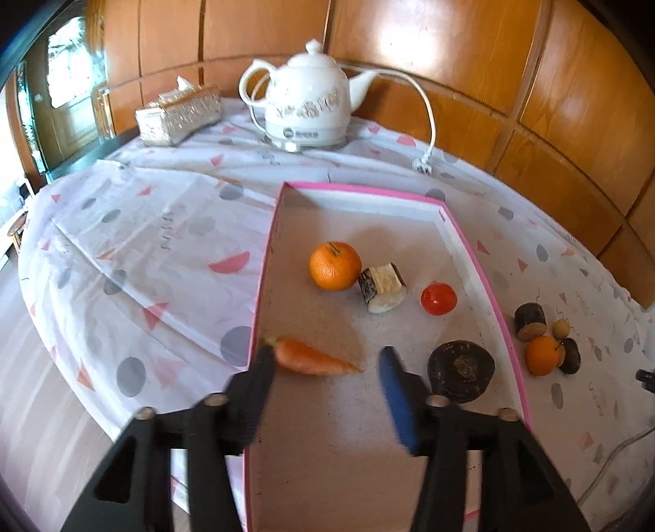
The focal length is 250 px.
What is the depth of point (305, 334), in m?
0.18
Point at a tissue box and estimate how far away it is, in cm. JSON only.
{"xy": [177, 114], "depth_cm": 34.5}
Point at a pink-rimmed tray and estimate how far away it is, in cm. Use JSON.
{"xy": [359, 189], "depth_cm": 26.1}
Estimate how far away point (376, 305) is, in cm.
18.1
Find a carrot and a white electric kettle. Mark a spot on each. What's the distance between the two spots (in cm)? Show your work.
Carrot: pixel (312, 358), depth ≈ 14.9 cm
White electric kettle: pixel (310, 103), depth ≈ 30.6 cm
Gap across the image ≈ 31.8 cm
Depth gap = 30.6 - 14.9 = 15.7 cm
Distance = √(gap across the image² + depth gap²) = √(31.8² + 15.7²) = 35.5 cm
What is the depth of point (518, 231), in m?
0.31
